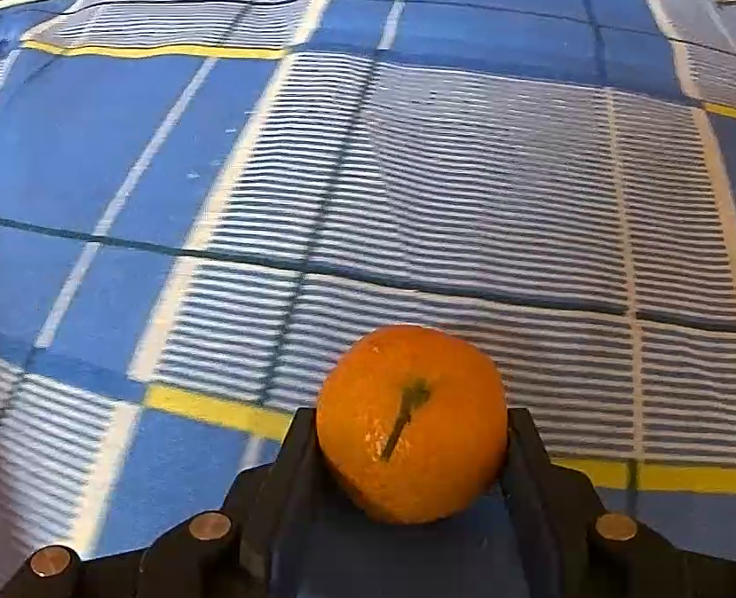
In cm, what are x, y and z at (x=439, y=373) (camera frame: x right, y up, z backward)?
(1.3, -1.4, -10.2)

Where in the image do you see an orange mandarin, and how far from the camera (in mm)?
(411, 422), 96 mm

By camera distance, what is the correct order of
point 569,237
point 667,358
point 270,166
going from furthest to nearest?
1. point 270,166
2. point 569,237
3. point 667,358

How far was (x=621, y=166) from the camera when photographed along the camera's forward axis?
16.9 cm

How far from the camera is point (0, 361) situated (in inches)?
5.64

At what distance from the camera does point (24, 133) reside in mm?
201

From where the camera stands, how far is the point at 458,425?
97 millimetres

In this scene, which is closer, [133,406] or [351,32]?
[133,406]

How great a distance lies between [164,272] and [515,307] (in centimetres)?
10.4

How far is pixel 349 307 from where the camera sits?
0.486 feet

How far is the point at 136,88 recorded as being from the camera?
212 millimetres

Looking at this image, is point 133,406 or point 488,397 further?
point 133,406

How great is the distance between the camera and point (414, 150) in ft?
0.59

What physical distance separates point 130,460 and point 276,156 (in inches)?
4.31

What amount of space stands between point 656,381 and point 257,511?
104 mm

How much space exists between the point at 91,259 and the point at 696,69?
0.26m

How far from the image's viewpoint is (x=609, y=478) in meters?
0.12

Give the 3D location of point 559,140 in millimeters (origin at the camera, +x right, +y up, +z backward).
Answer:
(67, 55, -177)
